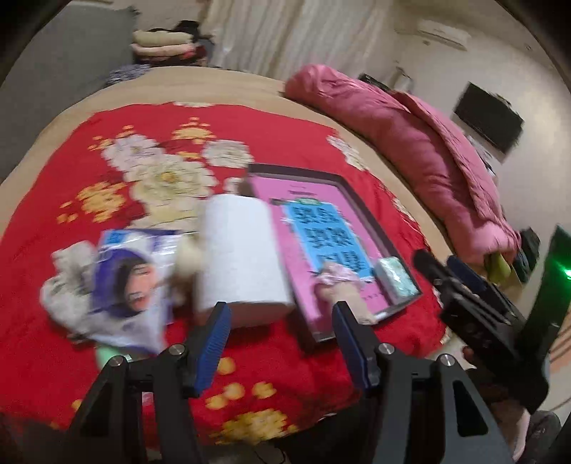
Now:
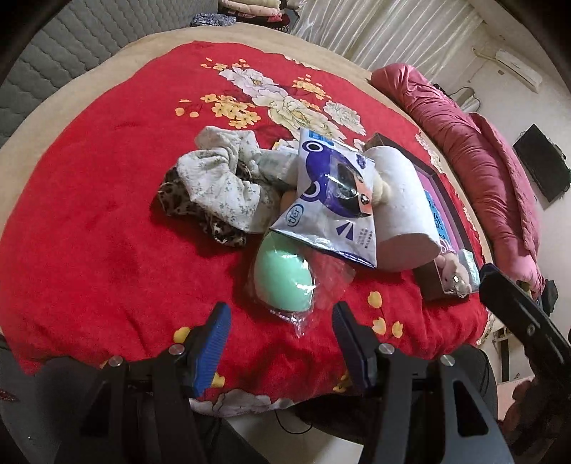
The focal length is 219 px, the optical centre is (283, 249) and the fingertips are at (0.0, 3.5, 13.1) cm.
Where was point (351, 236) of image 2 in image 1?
[134, 332]
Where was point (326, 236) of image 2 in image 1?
[117, 336]
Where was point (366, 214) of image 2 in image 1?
[141, 310]
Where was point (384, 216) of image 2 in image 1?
[201, 287]
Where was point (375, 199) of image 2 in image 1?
[183, 275]
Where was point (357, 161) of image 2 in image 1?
[152, 247]
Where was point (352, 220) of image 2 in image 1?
[132, 318]
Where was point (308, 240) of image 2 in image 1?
[107, 341]
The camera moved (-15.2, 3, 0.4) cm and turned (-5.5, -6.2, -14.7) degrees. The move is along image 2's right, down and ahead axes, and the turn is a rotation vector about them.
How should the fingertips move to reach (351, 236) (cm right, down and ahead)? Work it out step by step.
Same point in image 1: (134, 332)
Lens distortion: too large to triangulate
Estimated depth ~ 14.1 cm
Right of the camera = (x - centre x) * depth / focal length = (351 - 283) * 14.1 / 219 = 4.4 cm
Down from the camera = (y - centre y) * depth / focal length = (236 - 249) * 14.1 / 219 = -0.8 cm
From the fingertips = (right, down, depth) - fingertips = (4.4, -0.8, 14.1) - (0.0, 3.5, 13.1) = (4.4, -4.3, 1.0) cm
Would the fingertips close on that exact spot? no
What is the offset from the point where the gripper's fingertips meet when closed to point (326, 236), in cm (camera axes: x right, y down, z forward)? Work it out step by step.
Same point in image 1: (117, 336)
Lens distortion: too large to triangulate
Estimated depth ~ 13.9 cm
Right of the camera = (x - centre x) * depth / focal length = (326 - 283) * 13.9 / 219 = 2.7 cm
Down from the camera = (y - centre y) * depth / focal length = (236 - 249) * 13.9 / 219 = -0.8 cm
From the fingertips = (right, down, depth) - fingertips = (2.7, -0.8, 13.9) - (0.0, 3.5, 13.1) = (2.7, -4.3, 0.8) cm
Would the fingertips close on that exact spot? no
